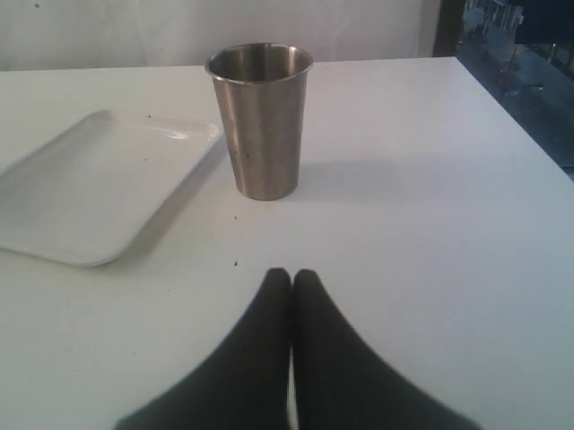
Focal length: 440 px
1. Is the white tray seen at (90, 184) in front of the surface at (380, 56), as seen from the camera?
Yes
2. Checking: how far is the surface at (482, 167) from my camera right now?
It's 0.453 m away.
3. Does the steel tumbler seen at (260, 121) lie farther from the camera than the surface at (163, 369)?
Yes
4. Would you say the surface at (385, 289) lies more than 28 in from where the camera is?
No
